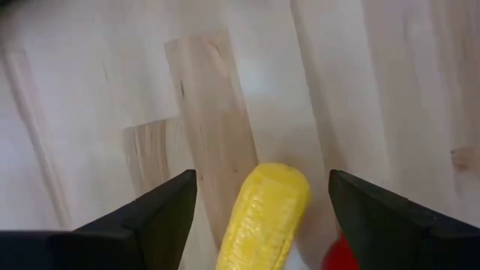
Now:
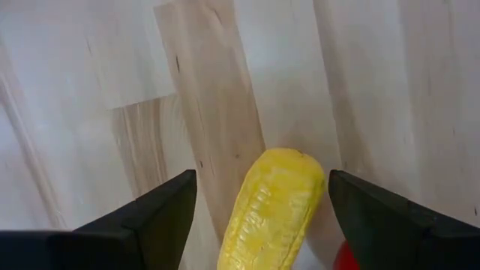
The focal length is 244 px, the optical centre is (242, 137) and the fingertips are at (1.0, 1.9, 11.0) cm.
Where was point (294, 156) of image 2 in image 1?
[283, 169]
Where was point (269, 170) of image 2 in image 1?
[262, 181]
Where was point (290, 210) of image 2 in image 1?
[280, 216]
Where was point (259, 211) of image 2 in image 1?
[253, 217]
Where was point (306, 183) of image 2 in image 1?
[293, 192]
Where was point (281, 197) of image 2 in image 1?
[272, 204]
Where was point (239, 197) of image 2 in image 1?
[236, 206]
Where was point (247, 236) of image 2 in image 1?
[242, 240]
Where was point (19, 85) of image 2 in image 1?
[42, 108]
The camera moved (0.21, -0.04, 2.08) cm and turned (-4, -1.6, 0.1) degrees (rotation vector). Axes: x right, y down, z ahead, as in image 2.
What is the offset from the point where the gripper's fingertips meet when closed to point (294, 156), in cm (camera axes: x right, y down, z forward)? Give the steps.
Same point in image 1: (283, 169)
Lens distortion: small
Corrected for the turn = (283, 169) rotated by (4, 1.6, -0.1) degrees = (290, 152)
Disparity in x = 290 - 294 = -4 px, too small to triangulate
Depth by eye: about 12.1 cm
Right of the camera = (x - centre x) * depth / focal length = (294 - 242) * 12.1 / 244 = 2.6 cm
Down from the camera = (y - centre y) * depth / focal length = (156 - 137) * 12.1 / 244 = 0.9 cm
From the fingertips = (right, down, depth) - fingertips = (2.6, 0.9, 12.1) - (1.0, 1.9, 11.0) = (1.6, -1.0, 1.1) cm
Would the fingertips close on that exact spot? maybe
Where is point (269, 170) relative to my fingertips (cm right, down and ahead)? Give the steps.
Same point in image 1: (262, 181)
Lens distortion: small
Corrected for the turn = (262, 181) rotated by (4, 1.6, -0.1) degrees = (269, 164)
Disparity in y = 164 - 170 = -6 px, too small to triangulate
Depth by eye: about 11.7 cm
Right of the camera = (x - centre x) * depth / focal length = (269 - 242) * 11.7 / 244 = 1.3 cm
Down from the camera = (y - centre y) * depth / focal length = (170 - 137) * 11.7 / 244 = 1.6 cm
From the fingertips = (right, down, depth) - fingertips = (1.3, 1.6, 11.7) - (1.0, 1.9, 11.0) = (0.3, -0.3, 0.7) cm
Would the fingertips close on that exact spot? maybe
